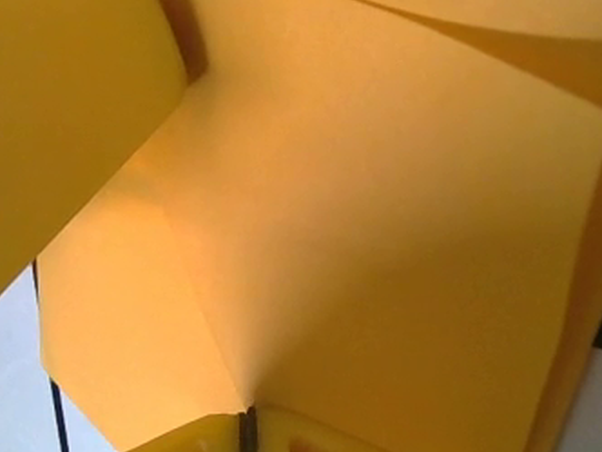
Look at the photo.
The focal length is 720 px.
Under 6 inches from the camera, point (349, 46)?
Yes.
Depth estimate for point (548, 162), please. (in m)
Approximately 0.06 metres.
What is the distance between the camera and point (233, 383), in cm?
Approximately 10 centimetres.
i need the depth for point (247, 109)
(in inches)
Approximately 3 inches.
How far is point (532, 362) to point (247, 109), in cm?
Approximately 4 centimetres.
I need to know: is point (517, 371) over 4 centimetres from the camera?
Yes.
